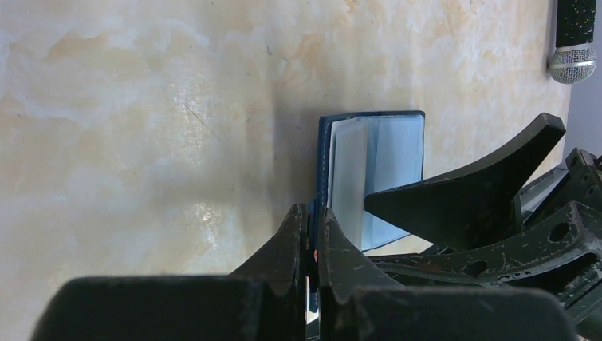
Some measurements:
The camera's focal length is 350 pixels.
The actual distance between pixel column 251, row 45 and pixel column 13, row 83 is close to 3.9 inches.
The additional distance from the camera to pixel column 251, row 45, beyond pixel column 13, row 83, is 2.2 inches.
The 3D distance between pixel column 135, row 208 and pixel column 123, row 40 comes to 2.8 inches.
Relative to the camera, pixel column 135, row 208 sits at a depth of 6.0 inches.
